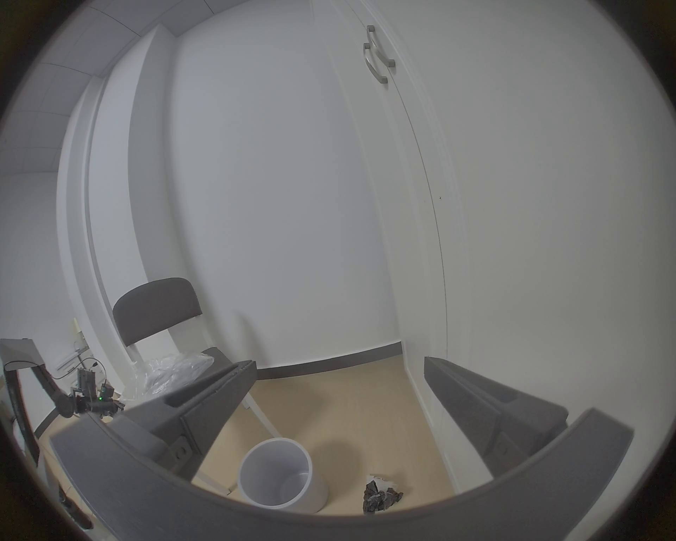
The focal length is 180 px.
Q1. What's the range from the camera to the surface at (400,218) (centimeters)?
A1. 39.8 cm

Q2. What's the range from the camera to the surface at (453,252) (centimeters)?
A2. 22.3 cm

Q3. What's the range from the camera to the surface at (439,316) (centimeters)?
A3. 30.8 cm

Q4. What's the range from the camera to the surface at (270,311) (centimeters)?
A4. 93.0 cm

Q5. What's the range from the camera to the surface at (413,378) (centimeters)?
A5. 61.3 cm

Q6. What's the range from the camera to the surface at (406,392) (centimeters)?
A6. 73.1 cm

